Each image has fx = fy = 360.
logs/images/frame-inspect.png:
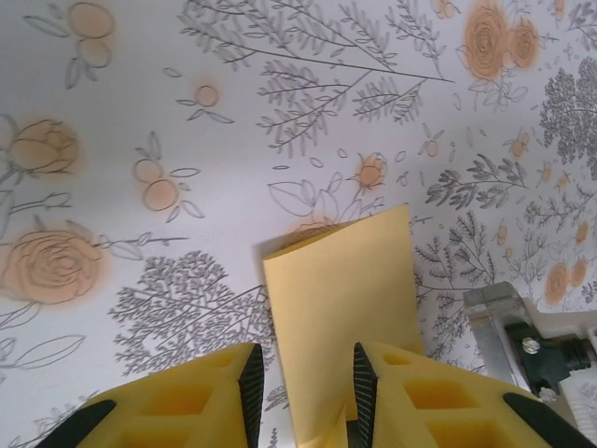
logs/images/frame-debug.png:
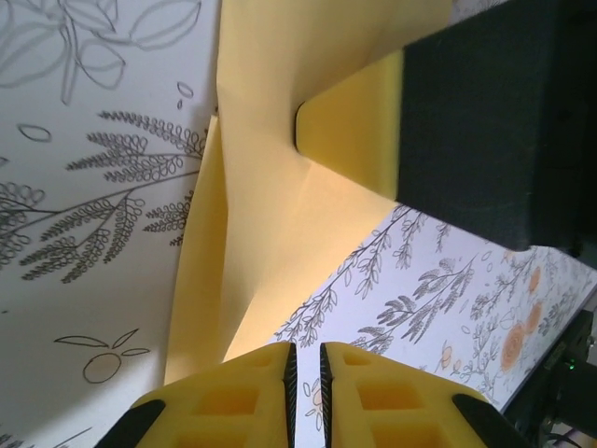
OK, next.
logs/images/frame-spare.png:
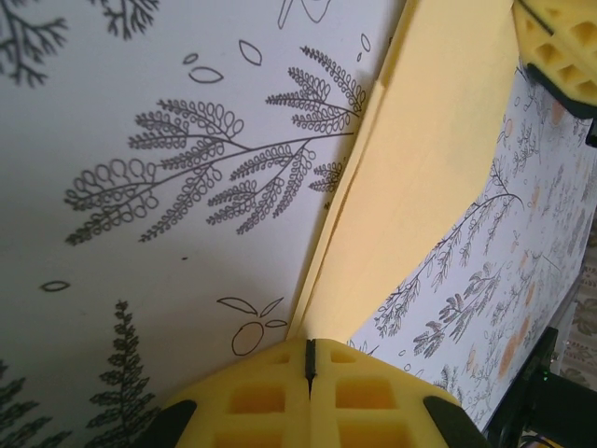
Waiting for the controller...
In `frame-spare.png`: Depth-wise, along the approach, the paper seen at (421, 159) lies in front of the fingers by 4 cm.
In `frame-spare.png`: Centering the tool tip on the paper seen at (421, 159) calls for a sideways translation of 4 cm right.
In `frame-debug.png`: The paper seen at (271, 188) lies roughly 5 cm from the fingertips.
